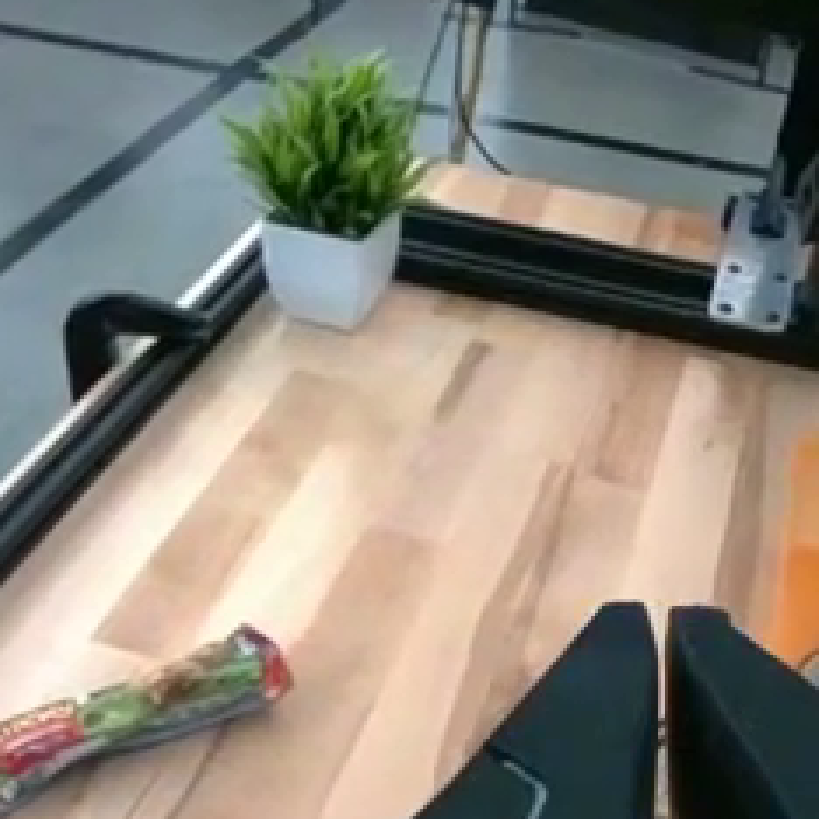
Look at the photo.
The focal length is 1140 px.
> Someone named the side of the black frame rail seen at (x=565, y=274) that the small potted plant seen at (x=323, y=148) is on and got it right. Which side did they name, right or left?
left
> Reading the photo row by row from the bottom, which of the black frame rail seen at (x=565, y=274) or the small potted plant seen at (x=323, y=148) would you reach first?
the black frame rail
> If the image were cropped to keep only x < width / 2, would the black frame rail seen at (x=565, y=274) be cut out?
yes
